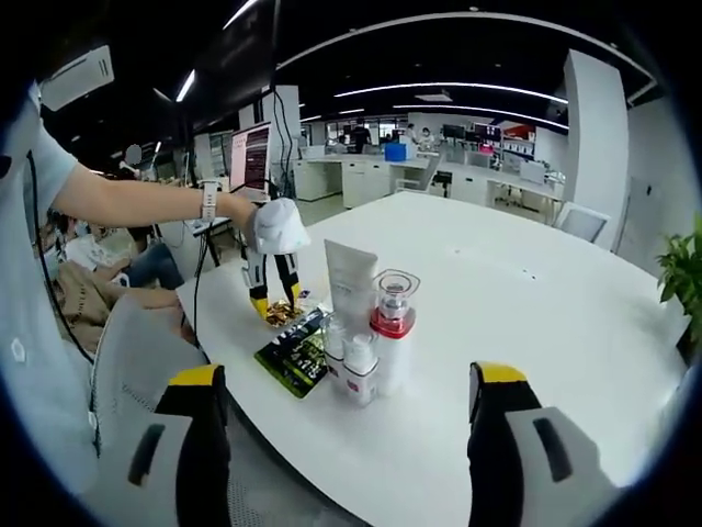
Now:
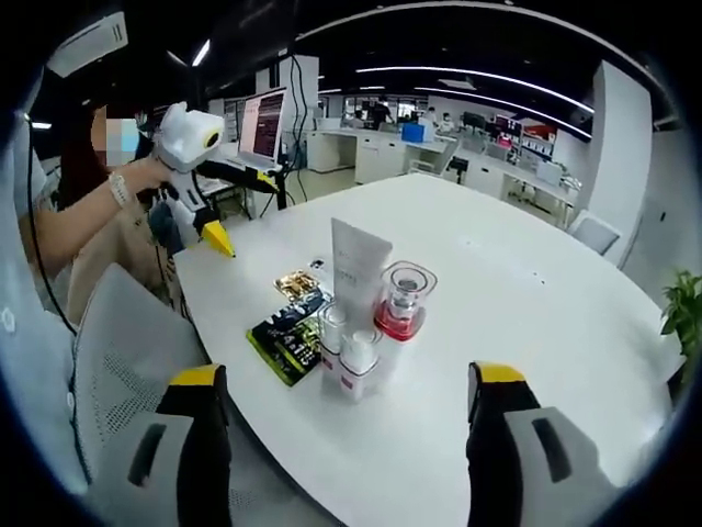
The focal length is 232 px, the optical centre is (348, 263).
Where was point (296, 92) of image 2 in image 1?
[280, 124]
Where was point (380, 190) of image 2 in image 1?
[368, 212]
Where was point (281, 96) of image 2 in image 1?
[266, 129]
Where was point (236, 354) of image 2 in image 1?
[246, 374]
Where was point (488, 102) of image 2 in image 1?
[466, 111]
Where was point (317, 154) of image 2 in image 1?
[305, 183]
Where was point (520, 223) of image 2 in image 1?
[506, 225]
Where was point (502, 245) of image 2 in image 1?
[490, 249]
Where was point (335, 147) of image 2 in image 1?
[321, 175]
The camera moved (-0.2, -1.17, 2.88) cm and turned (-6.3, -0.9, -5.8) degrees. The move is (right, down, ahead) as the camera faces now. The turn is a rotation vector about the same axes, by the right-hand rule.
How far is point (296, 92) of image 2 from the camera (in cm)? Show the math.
Match in image 1: (280, 124)
Lens distortion: too large to triangulate
Estimated depth ≈ 320.7 cm
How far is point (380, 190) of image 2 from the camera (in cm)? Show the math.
Match in image 1: (368, 212)
Lens distortion: small
With the camera's turn undone = (368, 212) rotated by (6.3, 0.9, 5.8) degrees = (379, 187)
Shift in y = 187 − 190 = -3 px, too small to triangulate
Estimated depth ≈ 83.6 cm
